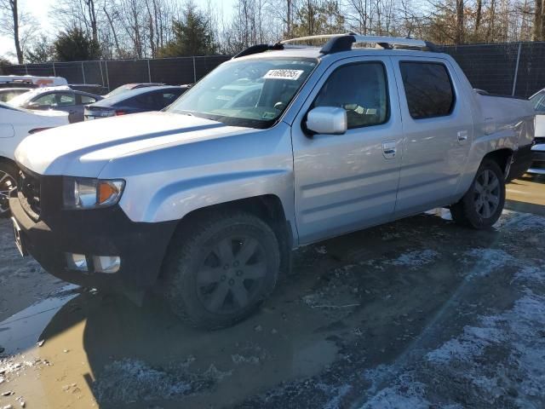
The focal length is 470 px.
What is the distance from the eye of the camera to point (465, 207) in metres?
5.22

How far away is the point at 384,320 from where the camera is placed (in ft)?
11.4

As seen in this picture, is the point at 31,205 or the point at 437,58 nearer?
the point at 31,205

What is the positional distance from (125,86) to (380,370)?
1606 cm

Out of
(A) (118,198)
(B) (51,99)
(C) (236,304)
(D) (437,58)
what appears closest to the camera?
(A) (118,198)

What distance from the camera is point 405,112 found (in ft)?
13.5

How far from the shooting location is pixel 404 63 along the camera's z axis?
4266mm

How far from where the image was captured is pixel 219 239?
3.08m

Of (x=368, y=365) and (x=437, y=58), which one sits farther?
(x=437, y=58)

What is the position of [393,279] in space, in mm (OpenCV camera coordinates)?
(1074, 667, 4148)

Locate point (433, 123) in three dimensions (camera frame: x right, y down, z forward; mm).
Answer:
(1488, -754, 4344)

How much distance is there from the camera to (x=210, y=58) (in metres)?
21.9

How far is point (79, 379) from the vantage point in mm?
2818

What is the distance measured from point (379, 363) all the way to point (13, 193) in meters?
2.99

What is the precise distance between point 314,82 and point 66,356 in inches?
101

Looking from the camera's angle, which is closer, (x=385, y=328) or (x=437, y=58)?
(x=385, y=328)

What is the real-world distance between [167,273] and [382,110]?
2.26 m

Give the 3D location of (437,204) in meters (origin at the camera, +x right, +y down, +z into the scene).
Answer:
(1.68, 0.00, 4.77)

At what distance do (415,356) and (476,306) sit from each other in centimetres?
96

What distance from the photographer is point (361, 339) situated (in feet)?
10.5

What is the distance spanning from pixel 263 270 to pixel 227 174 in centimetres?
78

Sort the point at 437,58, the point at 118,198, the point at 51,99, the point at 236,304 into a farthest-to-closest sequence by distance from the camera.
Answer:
the point at 51,99 > the point at 437,58 > the point at 236,304 > the point at 118,198

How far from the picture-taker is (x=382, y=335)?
327 centimetres
